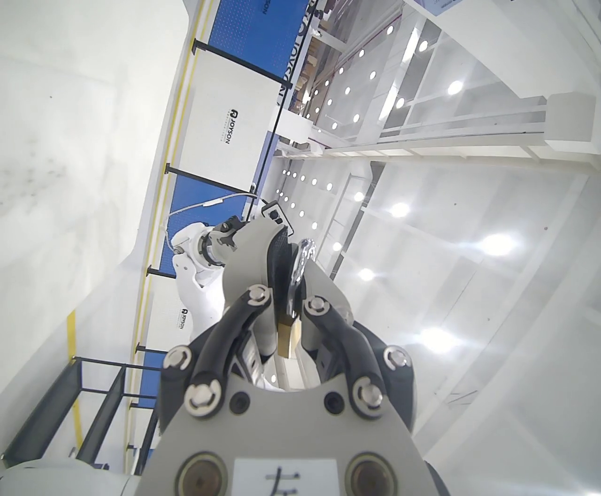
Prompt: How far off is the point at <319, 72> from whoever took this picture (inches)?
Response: 364.7 in

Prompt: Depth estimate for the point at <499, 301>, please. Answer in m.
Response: 4.342 m

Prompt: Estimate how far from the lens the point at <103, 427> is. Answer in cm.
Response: 165.4 cm

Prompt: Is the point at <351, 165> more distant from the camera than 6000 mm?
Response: yes

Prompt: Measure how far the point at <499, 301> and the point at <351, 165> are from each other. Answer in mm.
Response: 5670 mm

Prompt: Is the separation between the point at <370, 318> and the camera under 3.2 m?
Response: no

